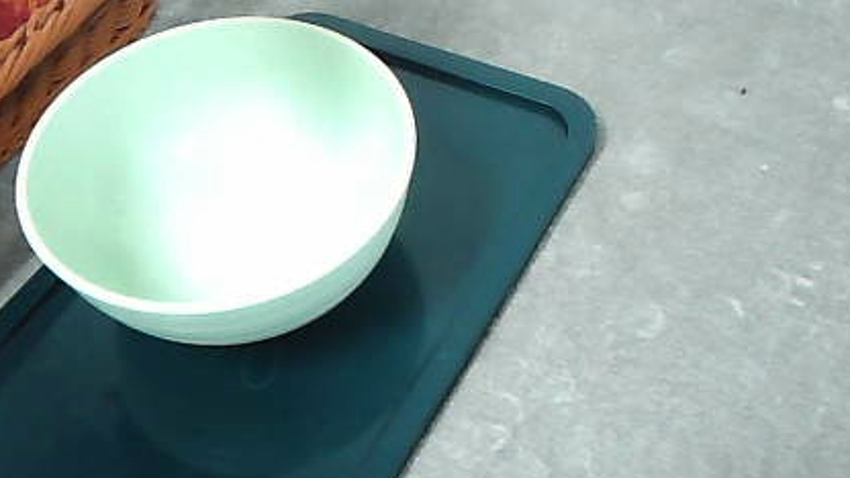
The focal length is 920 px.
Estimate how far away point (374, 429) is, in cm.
30.8
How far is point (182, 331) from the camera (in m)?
0.287
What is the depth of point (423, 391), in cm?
31.2
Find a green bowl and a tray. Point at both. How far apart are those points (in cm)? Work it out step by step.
Green bowl: at (213, 182), depth ~ 35.5 cm
Tray: at (84, 444), depth ~ 31.3 cm
Offset across the image ~ 10.1 cm
Depth offset = 35.5 - 31.3 = 4.2 cm
Straight-line distance = sqrt(offset across the image**2 + depth offset**2) = sqrt(10.1**2 + 4.2**2) = 10.9 cm
